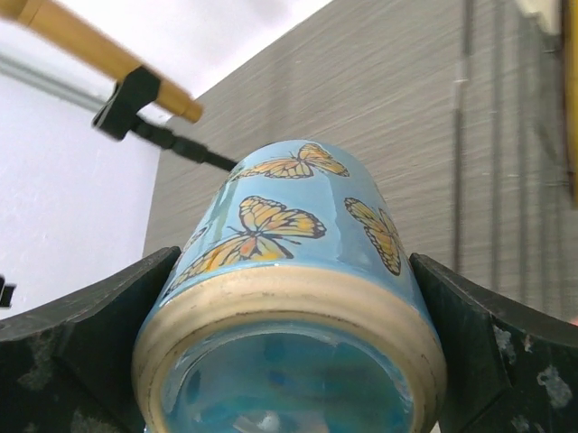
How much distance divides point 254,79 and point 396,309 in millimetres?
622

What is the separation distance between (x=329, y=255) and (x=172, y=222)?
67.8 cm

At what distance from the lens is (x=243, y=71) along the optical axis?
0.68 metres

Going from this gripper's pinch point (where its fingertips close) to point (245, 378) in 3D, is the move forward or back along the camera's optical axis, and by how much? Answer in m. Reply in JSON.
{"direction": "back", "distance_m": 0.061}

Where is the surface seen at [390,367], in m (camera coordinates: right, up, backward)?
(0.022, -0.033, -0.084)

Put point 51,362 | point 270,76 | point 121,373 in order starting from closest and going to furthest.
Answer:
point 51,362 → point 121,373 → point 270,76

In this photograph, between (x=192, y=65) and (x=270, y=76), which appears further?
(x=192, y=65)

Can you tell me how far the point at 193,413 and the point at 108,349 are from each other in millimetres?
26

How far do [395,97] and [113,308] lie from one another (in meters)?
0.39

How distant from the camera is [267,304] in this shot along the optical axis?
79mm

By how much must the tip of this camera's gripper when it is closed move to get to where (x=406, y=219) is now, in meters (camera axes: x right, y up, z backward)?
(0.111, 0.014, -0.220)

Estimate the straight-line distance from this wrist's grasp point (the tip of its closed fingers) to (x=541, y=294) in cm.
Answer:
22.0

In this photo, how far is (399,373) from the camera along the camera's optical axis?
0.08 meters

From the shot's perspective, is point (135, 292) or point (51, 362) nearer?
point (51, 362)

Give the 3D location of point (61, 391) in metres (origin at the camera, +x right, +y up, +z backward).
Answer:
(-0.046, -0.035, -0.079)

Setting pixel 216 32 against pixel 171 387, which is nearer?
pixel 171 387

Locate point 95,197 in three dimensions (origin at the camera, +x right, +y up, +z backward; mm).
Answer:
(-395, 40, -807)

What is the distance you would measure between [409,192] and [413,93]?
110 millimetres

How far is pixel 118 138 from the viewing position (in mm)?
402

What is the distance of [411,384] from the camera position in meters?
0.09

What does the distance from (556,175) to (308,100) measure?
325mm

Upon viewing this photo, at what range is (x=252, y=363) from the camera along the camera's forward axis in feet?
0.28

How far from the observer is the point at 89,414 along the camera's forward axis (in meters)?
0.09

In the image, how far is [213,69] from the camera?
0.73 metres

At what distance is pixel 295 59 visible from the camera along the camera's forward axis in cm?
57.5

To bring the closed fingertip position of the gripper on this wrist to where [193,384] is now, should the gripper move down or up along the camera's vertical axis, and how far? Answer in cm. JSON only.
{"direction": "down", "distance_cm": 2.1}

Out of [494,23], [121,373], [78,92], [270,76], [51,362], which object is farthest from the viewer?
[78,92]
